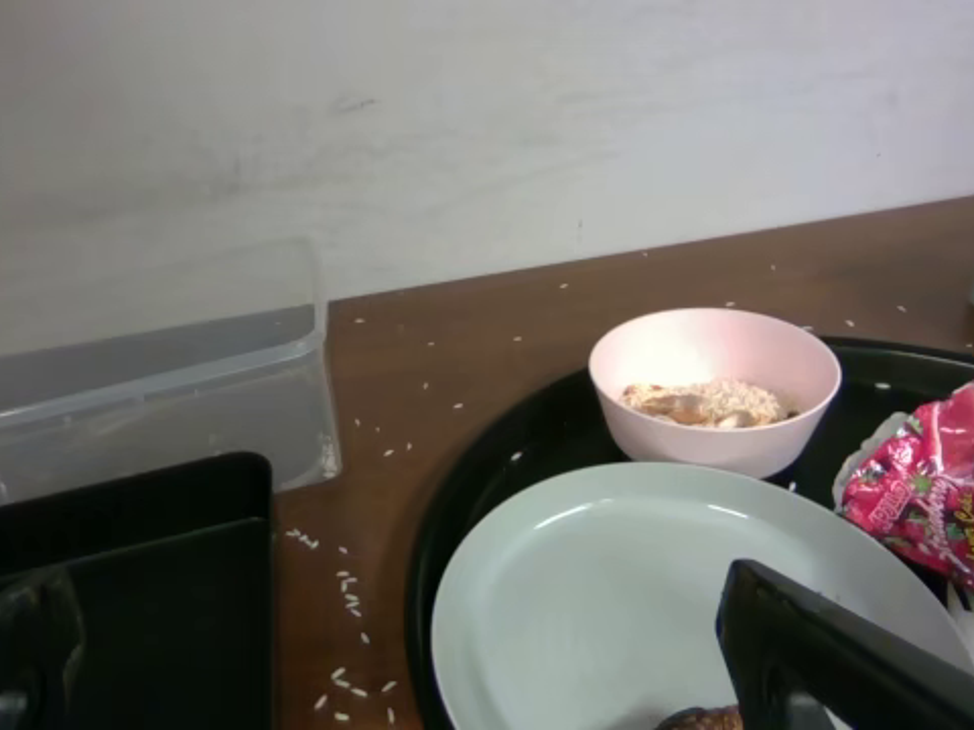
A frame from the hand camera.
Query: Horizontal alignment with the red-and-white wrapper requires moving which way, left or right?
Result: right
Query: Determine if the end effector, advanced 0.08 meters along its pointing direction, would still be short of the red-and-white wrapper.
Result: yes
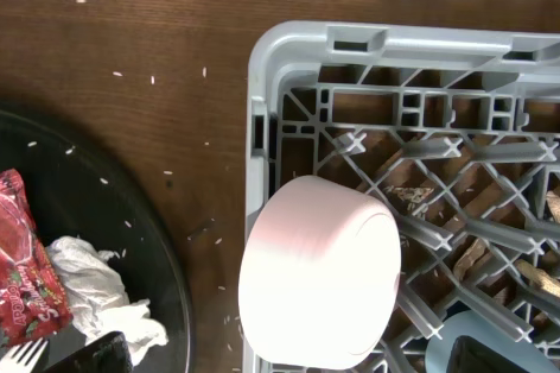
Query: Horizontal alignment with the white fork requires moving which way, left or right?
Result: left
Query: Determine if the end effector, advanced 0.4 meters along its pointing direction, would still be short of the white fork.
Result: no
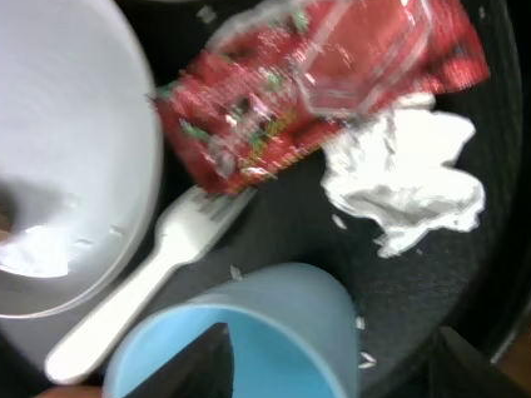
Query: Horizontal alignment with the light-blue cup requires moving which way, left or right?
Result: left
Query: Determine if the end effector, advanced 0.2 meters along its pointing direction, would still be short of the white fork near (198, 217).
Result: no
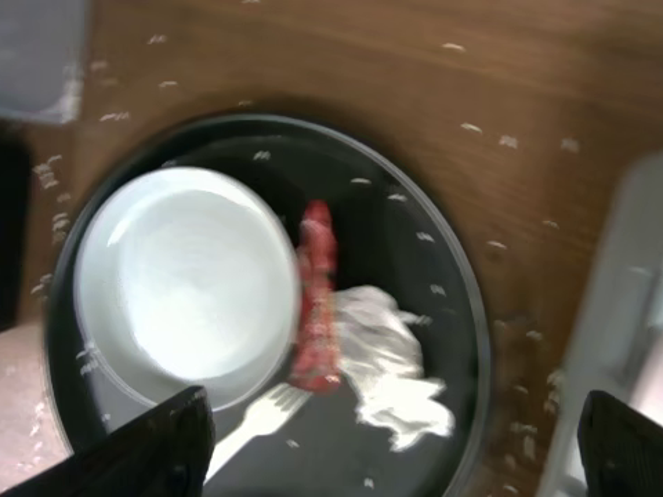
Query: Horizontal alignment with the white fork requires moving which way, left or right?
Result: left
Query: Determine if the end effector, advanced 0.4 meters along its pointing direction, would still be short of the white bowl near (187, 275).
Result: no
